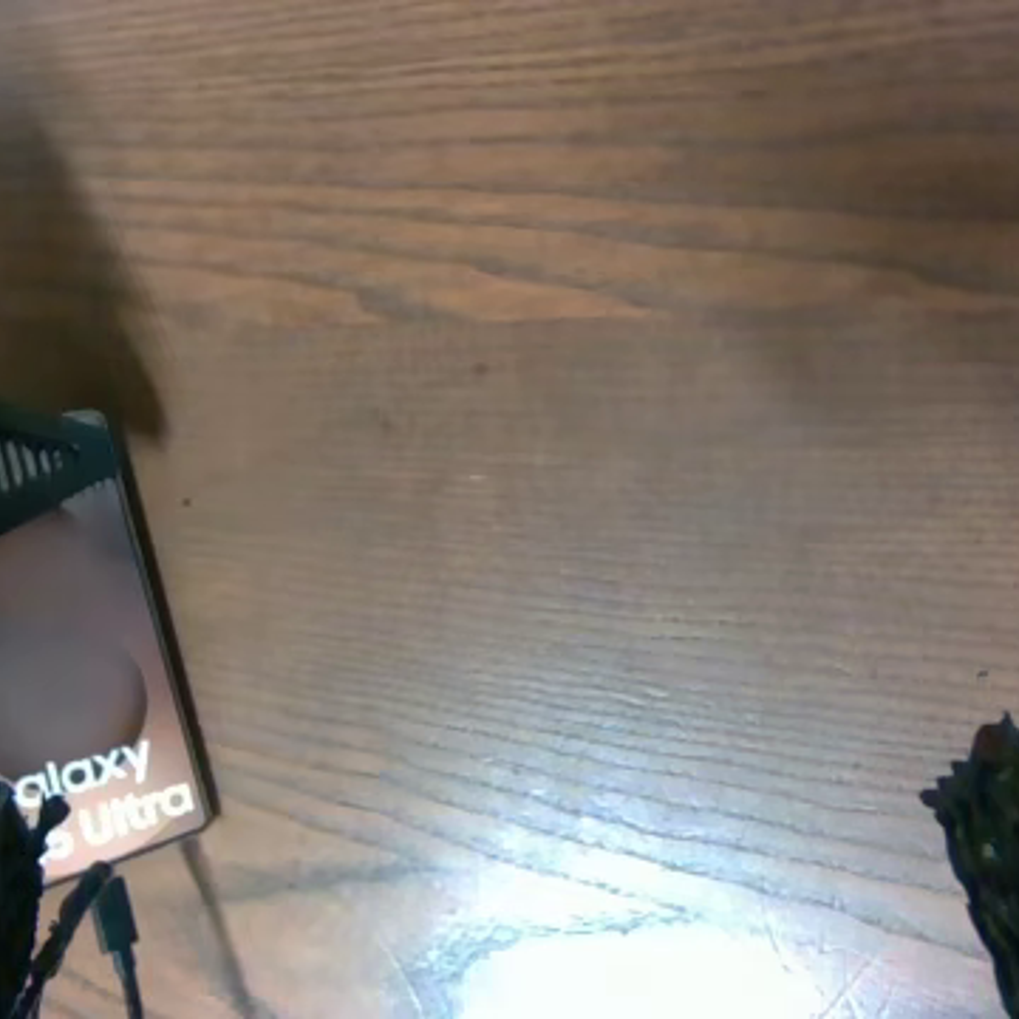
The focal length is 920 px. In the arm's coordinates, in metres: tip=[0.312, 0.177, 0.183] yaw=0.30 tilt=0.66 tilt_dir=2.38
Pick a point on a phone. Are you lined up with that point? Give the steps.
Phone: pixel (46, 632)
Going straight down, the gripper lands at: (695, 708)
Error right in the image ≈ -0.223 m
Error up in the image ≈ 0.021 m
Image right, in the arm's axes = (cos(yaw), sin(yaw)) = (cos(0.30), sin(0.30)) = (0.955, 0.296)
Image up, in the arm's axes = (-sin(yaw), cos(yaw)) = (-0.296, 0.955)
Move = error right × image right + error up × image up = -0.223 × (0.955, 0.296) + 0.021 × (-0.296, 0.955) = (-0.219, -0.046) m
Target = tip + move = (0.312, 0.177) + (-0.219, -0.046) = (0.093, 0.131) m
Length of the move = √((-0.219)² + (-0.046)²) = 0.224 m
Lined up (within 0.02 m)? 0.224 ≥ 0.02, so no
